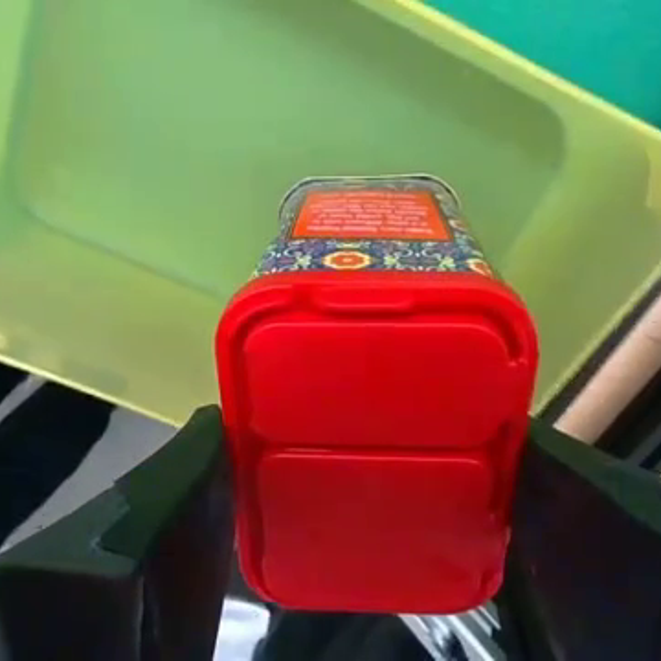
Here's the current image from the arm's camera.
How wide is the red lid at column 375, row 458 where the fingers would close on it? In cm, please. 4 centimeters
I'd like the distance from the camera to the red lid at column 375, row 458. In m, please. 0.09 meters
